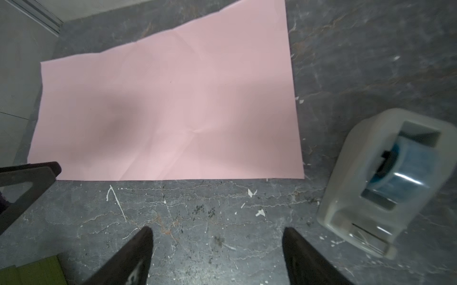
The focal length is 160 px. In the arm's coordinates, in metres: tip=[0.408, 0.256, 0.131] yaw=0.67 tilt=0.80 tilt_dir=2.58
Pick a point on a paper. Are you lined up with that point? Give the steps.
Paper: at (176, 105)
Where the gripper would land, going straight down: (247, 210)
Gap right in the picture ≈ -0.109 m
Gap up in the picture ≈ 0.151 m
Picture right, in the arm's axes = (cos(yaw), sin(yaw)) = (cos(0.67), sin(0.67)) = (0.784, 0.621)
Picture up, in the arm's axes = (-sin(yaw), cos(yaw)) = (-0.621, 0.784)
Move = gap right × picture right + gap up × picture up = -0.109 × (0.784, 0.621) + 0.151 × (-0.621, 0.784) = (-0.179, 0.051) m
Goal = tip + move = (0.408, 0.256) + (-0.179, 0.051) = (0.229, 0.307) m
Length of the move = √((-0.179)² + 0.051²) = 0.186 m
Lined up (within 0.02 m)? 0.186 ≥ 0.02, so no
